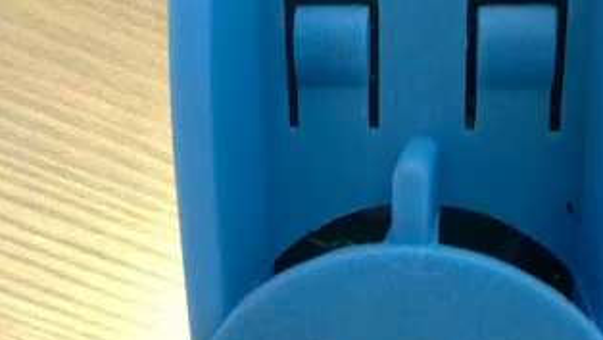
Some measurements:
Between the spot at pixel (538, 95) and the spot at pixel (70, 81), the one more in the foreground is the spot at pixel (538, 95).
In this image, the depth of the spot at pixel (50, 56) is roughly 0.135 m.
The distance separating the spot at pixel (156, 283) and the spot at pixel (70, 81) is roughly 0.045 m.
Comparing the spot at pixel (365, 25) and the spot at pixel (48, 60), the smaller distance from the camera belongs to the spot at pixel (365, 25).
